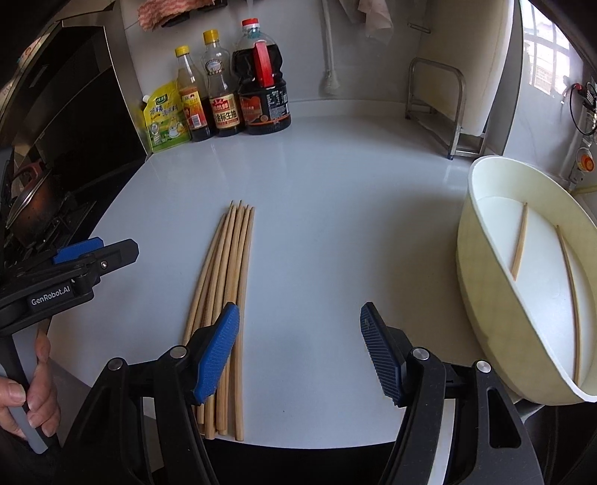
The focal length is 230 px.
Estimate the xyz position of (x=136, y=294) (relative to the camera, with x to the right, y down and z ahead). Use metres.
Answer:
(-0.184, 0.044, 0.206)

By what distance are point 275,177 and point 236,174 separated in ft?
0.221

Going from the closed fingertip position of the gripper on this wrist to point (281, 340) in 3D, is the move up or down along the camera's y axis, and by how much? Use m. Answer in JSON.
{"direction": "down", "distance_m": 0.029}

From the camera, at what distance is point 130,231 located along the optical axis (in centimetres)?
27.9

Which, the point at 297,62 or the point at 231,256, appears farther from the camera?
the point at 297,62

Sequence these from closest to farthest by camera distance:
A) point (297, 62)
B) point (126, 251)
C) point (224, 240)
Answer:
point (126, 251) → point (224, 240) → point (297, 62)

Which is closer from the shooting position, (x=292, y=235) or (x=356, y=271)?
(x=356, y=271)

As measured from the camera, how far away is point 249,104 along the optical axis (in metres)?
0.367

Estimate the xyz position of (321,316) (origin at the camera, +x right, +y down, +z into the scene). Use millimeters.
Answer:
(17, 49, 176)

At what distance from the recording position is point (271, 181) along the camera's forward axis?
0.993ft

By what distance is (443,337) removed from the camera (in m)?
0.150

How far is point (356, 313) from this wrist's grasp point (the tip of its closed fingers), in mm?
64

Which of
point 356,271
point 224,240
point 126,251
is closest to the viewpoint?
point 126,251

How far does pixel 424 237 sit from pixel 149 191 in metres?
0.440

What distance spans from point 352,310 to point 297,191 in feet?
0.547

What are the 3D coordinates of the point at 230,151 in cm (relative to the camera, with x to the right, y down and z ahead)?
(-13.0, -19.4, 38.7)

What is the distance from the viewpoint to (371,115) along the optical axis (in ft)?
1.490

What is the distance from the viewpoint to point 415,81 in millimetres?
353

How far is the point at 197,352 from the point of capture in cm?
7.7

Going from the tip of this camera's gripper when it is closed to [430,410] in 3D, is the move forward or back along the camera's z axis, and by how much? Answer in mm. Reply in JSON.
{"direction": "back", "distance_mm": 83}

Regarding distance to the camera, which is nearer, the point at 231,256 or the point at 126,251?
the point at 126,251

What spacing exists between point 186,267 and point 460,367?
243 mm

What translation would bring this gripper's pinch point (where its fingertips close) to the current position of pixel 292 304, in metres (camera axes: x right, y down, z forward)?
(-0.007, 0.005, 0.056)

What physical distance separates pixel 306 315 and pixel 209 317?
8.0 cm

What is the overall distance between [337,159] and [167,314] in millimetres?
307

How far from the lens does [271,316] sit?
181mm

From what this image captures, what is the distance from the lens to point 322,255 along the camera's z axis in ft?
0.704
